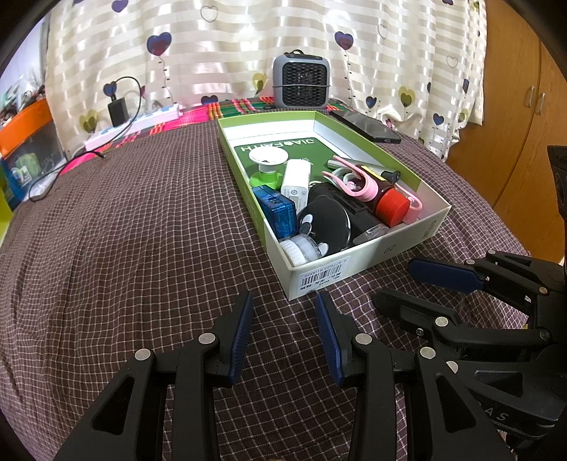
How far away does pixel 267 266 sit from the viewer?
145 mm

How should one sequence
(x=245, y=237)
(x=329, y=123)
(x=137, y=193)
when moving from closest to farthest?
(x=245, y=237) < (x=137, y=193) < (x=329, y=123)

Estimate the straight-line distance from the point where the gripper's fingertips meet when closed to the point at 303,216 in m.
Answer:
0.057

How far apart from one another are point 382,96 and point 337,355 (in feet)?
2.572

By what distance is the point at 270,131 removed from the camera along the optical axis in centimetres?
28.4

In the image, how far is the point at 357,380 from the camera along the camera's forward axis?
0.064 m

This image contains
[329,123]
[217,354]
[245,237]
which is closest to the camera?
[217,354]

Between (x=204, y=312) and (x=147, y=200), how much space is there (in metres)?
0.143

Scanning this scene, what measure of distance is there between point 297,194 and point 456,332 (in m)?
0.129

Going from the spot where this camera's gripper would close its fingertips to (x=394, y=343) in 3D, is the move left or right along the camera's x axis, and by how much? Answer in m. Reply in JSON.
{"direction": "right", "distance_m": 0.067}

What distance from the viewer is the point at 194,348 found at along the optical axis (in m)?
0.069

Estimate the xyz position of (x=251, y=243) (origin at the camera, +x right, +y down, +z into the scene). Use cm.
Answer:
(-2.3, 0.2, 15.8)

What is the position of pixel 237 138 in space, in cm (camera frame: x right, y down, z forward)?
(-6.1, -13.9, 26.9)

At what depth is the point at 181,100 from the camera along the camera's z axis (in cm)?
44.7

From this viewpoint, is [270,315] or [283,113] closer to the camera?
[270,315]

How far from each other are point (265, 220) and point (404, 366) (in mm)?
102

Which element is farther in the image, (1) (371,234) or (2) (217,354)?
(1) (371,234)

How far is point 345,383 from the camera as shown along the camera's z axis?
0.064m

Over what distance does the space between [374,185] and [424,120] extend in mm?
708

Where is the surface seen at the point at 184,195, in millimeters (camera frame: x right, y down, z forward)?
(-96, -44, 195)

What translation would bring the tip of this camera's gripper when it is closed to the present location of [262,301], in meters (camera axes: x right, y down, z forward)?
(-0.012, 0.002, -0.004)

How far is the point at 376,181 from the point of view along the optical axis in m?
0.159

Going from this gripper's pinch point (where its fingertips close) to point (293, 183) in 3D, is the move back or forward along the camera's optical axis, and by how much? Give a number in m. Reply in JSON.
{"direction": "forward", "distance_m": 0.020}

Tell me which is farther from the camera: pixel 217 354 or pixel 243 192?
pixel 243 192

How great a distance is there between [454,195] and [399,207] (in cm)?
17.0

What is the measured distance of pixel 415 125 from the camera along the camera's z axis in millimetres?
606

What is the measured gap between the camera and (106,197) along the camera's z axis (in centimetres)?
19.9
